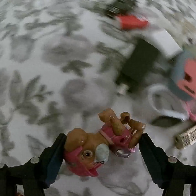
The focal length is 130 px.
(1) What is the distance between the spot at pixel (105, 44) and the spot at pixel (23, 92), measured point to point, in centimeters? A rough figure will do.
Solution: about 14 centimeters
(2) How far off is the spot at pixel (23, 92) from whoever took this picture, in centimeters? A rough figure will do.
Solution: about 16 centimeters
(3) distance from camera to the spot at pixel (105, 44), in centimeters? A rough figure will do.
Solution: about 18 centimeters
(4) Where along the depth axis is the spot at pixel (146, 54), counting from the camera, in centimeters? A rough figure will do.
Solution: about 13 centimeters
